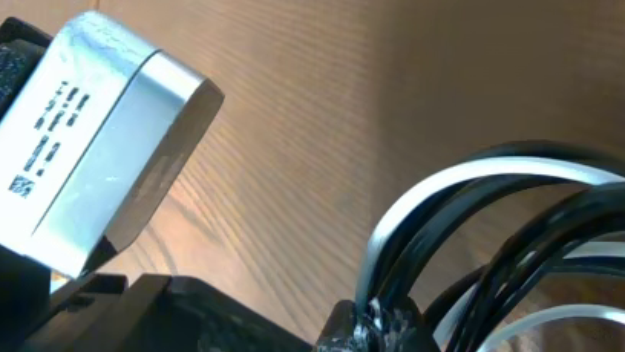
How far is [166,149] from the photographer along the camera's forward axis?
9.4 cm

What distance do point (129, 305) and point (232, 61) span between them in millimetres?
213

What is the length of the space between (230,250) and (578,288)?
8.48 inches

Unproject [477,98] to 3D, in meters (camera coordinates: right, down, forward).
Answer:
(0.057, -0.027, 0.166)

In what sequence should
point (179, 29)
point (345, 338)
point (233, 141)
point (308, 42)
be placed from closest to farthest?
point (345, 338), point (308, 42), point (233, 141), point (179, 29)

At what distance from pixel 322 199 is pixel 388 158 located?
0.156ft

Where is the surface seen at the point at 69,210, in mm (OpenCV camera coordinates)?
(-40, 6, 87)

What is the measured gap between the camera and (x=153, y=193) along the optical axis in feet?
0.353

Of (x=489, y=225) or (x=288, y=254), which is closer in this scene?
(x=489, y=225)

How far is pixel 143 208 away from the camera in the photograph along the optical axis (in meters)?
0.107

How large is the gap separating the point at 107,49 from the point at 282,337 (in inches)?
3.90

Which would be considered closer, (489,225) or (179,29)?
(489,225)

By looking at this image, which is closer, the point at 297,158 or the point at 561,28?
the point at 561,28

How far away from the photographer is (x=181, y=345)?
14.6cm

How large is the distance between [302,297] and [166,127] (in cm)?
17.5

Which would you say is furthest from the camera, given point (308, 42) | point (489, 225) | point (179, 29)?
point (179, 29)

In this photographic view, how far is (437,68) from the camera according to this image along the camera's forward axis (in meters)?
0.182

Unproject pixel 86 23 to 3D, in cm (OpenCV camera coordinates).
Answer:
(-3.8, -2.6, 8.7)

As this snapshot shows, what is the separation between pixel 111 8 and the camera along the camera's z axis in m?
0.567

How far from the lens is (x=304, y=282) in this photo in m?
0.246

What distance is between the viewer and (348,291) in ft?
0.717

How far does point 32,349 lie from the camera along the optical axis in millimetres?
111

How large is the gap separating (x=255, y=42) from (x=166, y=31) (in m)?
0.158
